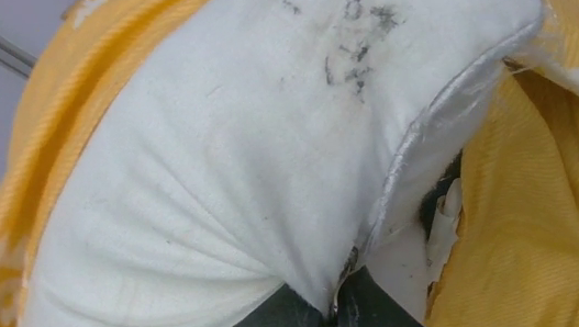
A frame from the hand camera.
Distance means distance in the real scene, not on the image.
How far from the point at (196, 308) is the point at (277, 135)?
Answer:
~0.046 m.
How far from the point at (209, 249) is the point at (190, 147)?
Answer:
~0.025 m.
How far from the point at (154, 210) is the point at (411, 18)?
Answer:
~0.078 m.
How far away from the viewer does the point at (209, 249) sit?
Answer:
~0.112 m.
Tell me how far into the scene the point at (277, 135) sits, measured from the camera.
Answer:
~0.109 m.
